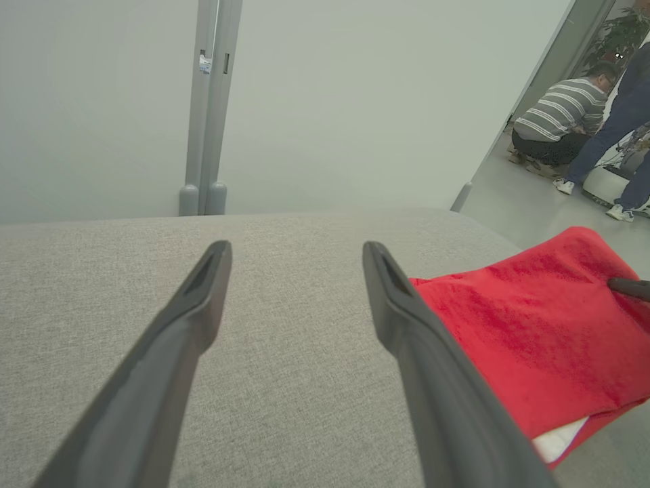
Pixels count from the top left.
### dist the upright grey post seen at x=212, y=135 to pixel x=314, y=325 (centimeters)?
46.1 centimeters.

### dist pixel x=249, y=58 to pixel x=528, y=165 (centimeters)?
250.6 centimeters.

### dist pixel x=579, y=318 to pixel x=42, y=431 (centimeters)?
40.0 centimeters.

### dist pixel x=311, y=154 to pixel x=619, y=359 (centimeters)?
61.0 centimeters.

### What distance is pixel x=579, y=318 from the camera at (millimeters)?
306 millimeters.

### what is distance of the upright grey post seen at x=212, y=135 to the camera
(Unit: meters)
0.588 meters.

